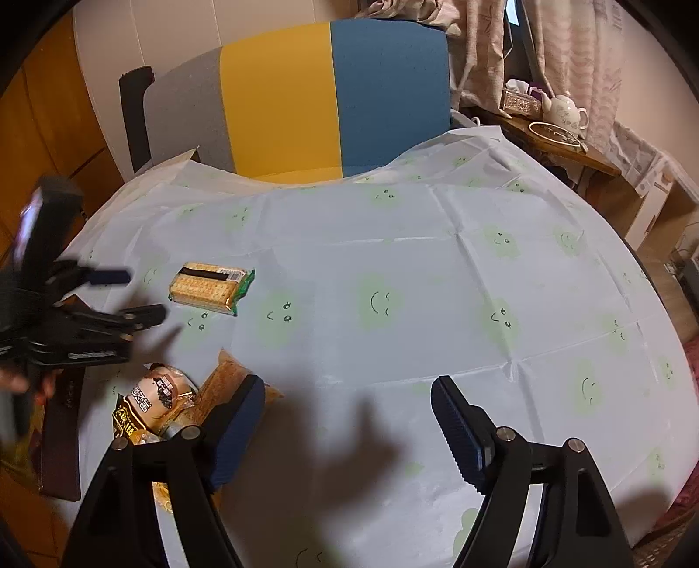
is the camera less than 10 centimetres away from the bench @ [393, 244]
Nope
Depth estimate for pixel [382, 188], please. [centimeters]
37.0 centimetres
Pixel [340, 248] is less than 60 centimetres from camera, true?
Yep
When you look at this photo, can you tell me which of the two, pixel [468, 243] or pixel [545, 296], is positioned farther away from the camera that took it?
Pixel [468, 243]
what is distance of pixel [426, 147] to the camera
[centimeters]
66.1 centimetres
Estimate the distance that separates the bench @ [393, 244] and pixel [340, 248]. [centimeters]
6.0 centimetres
Estimate how far from the lens pixel [212, 292] is. [centimeters]
25.4 centimetres
Distance, pixel [212, 292] to pixel [426, 147], in centimeters?
70.8 centimetres
